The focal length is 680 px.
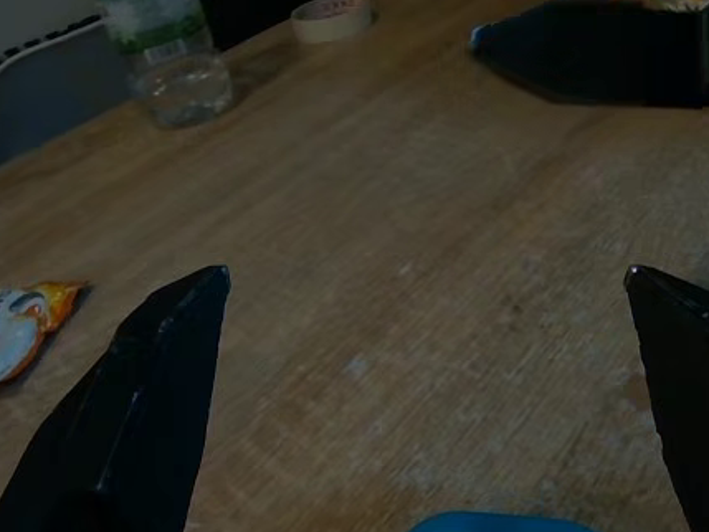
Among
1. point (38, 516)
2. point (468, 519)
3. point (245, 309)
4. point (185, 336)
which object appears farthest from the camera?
point (245, 309)

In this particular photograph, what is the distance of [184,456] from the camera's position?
0.286 feet

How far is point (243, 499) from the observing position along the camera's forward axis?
0.261 meters

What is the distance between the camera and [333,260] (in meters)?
0.369

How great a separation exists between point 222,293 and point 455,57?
50.3 cm

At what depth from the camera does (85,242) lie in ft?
1.490

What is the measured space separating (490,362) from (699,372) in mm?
202

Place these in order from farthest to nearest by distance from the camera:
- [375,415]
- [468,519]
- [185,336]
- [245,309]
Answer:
[245,309]
[375,415]
[468,519]
[185,336]

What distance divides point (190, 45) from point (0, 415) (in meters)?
0.328

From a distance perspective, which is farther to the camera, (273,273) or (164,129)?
(164,129)

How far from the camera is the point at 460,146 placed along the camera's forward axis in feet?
1.437

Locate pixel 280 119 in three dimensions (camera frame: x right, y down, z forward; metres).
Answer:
(-0.060, -0.120, 0.543)

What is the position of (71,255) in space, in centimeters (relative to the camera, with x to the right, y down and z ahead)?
(-18.2, -0.8, 44.4)

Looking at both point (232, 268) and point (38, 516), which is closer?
point (38, 516)

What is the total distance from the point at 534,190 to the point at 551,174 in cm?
2.0

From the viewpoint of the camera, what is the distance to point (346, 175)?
442mm

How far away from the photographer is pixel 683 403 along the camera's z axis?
0.088 meters

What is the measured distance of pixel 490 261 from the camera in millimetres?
336

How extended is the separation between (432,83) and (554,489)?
0.372 meters

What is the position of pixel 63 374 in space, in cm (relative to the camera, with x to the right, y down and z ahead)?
(-14.6, 5.4, 34.8)

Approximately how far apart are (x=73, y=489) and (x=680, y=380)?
74mm

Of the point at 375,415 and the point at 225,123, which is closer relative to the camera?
the point at 375,415

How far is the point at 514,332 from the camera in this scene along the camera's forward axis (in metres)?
0.294
